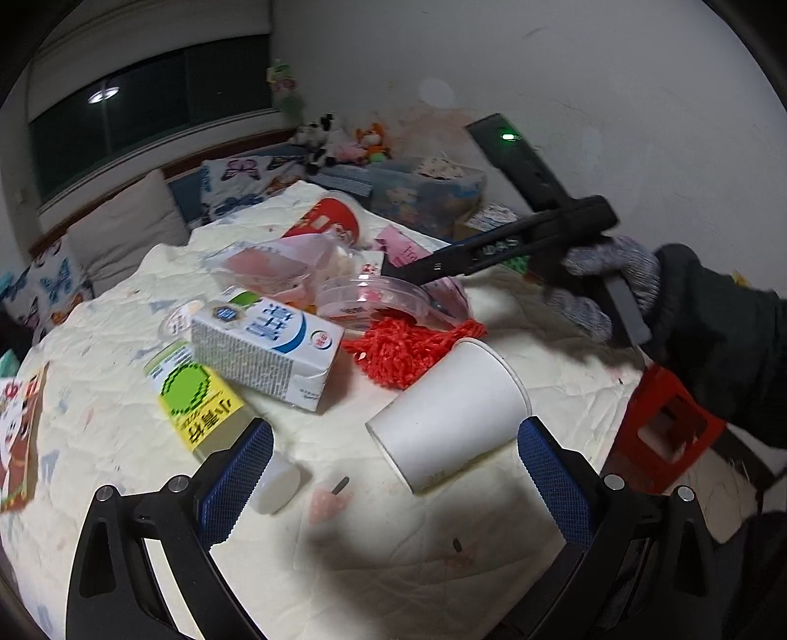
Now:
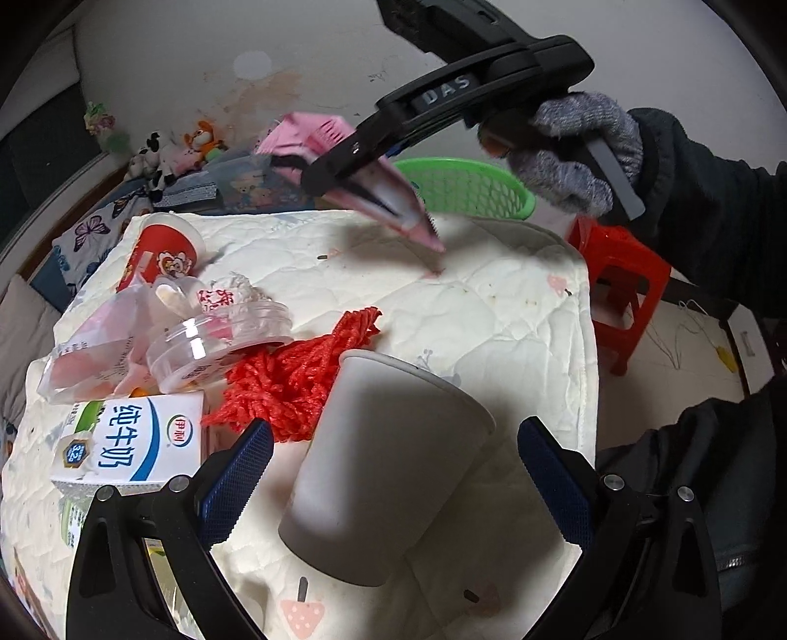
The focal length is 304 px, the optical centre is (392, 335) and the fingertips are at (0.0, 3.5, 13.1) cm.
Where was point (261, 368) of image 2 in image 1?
[402, 327]
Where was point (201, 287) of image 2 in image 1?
[365, 261]
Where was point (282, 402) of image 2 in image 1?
[408, 351]
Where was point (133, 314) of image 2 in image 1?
[320, 254]
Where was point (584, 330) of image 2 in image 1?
[618, 409]
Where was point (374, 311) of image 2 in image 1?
[484, 329]
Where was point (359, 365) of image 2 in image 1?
[470, 347]
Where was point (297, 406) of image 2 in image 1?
[414, 361]
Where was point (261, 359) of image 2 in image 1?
[403, 322]
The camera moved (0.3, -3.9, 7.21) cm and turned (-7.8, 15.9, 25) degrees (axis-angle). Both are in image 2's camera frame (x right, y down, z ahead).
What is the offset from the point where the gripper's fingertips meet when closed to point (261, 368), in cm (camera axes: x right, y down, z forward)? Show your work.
Match in image 1: (402, 327)
Lens distortion: small
Without the rotation = (402, 327) rotated by (7.8, -15.9, -25) degrees = (304, 300)
Disparity in y = 300 − 368 = -68 px
Pixels from centre = 300 − 335 = -35 px
Depth = (focal length × move down − pixels from centre × move ahead) ÷ disparity = (304 × (-3.9) − (-35) × 7.21) ÷ (-68) = (-1185.6 − (-252.35)) ÷ (-68) = -933.25 ÷ (-68) = 13.7 cm
Right of the camera ≈ -6.4 cm
Down from the camera ≈ 1.7 cm
From the fingertips = (right, down, depth) − fingertips = (-6.4, 1.7, 13.7) − (0.0, 3.5, 13.1) = (-6.4, -1.8, 0.6) cm
Between the fingers? no
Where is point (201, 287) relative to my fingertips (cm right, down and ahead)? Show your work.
Match in image 1: (365, 261)
Lens distortion: too large to triangulate
Estimated depth ≈ 18.9 cm
Right of the camera ≈ -14.1 cm
Down from the camera ≈ -3.5 cm
From the fingertips = (right, down, depth) − fingertips = (-14.1, -3.5, 18.9) − (0.0, 3.5, 13.1) = (-14.1, -7.0, 5.8) cm
Between the fingers? no
